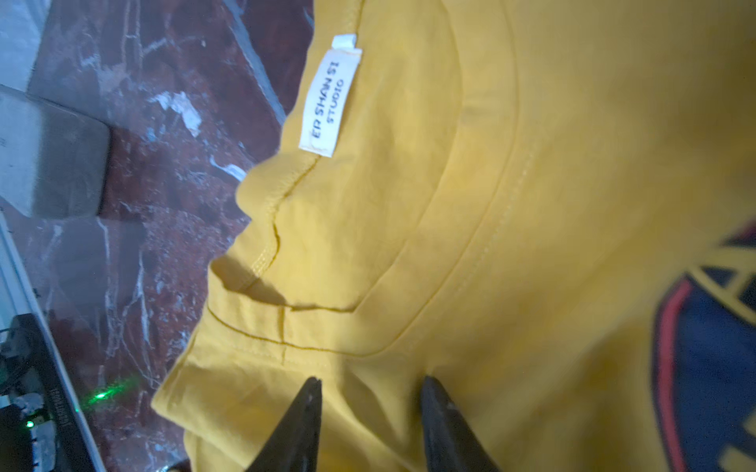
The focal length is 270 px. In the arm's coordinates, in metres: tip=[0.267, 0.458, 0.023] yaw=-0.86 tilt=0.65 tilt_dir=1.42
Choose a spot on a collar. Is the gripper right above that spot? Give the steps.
Collar: at (482, 205)
Where the gripper would land: (368, 385)
Error right in the picture ~ 0.039 m
Error up in the picture ~ 0.060 m
Picture right, in the arm's axes = (cos(yaw), sin(yaw)) = (cos(-0.86), sin(-0.86)) = (0.652, -0.758)
Picture up, in the arm's axes = (-sin(yaw), cos(yaw)) = (0.758, 0.652)
Move = error right * picture right + error up * picture up = 0.039 * (0.652, -0.758) + 0.060 * (0.758, 0.652) = (0.071, 0.010) m
Goal = tip + move = (0.267, 0.458) + (0.071, 0.010) = (0.338, 0.468) m
Distance to move = sqrt(0.071**2 + 0.010**2) = 0.072 m
Lined up (within 0.02 m)? 0.072 >= 0.02, so no
